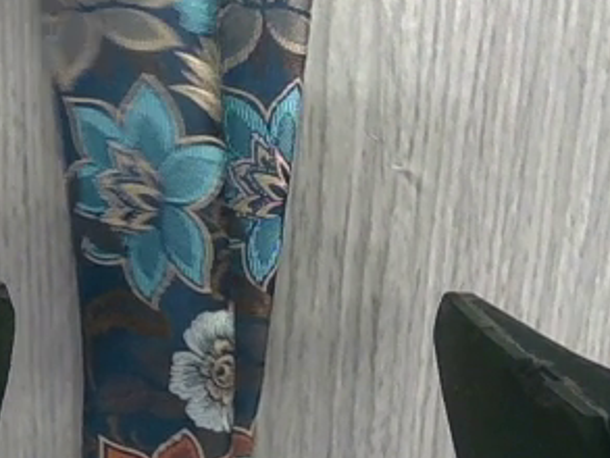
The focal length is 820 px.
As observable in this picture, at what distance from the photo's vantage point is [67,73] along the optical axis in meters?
0.14

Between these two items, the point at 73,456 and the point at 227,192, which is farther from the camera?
the point at 73,456

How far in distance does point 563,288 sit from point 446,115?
0.156ft

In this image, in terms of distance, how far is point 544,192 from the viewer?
17.4 centimetres

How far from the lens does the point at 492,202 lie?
173 mm

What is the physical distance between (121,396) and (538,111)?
100 mm

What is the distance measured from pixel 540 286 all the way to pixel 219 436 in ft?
0.25

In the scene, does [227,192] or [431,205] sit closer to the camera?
[227,192]

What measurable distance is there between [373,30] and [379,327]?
6.3cm

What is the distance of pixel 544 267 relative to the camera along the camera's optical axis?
0.18 meters

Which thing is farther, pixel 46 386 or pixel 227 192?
pixel 46 386

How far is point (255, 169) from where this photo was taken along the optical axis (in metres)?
0.15

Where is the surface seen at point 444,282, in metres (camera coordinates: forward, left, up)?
(0.176, -0.029, -0.011)

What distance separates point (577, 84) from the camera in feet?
0.55

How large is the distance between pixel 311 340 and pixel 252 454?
0.03 meters

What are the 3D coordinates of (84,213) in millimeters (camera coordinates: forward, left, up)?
(146, 40, 3)

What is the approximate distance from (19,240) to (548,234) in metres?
0.11

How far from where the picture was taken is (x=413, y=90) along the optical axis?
0.535 feet

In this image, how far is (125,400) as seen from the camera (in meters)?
0.15

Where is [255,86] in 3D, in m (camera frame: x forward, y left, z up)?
(0.142, 0.009, 0.025)

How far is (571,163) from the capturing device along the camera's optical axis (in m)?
0.17
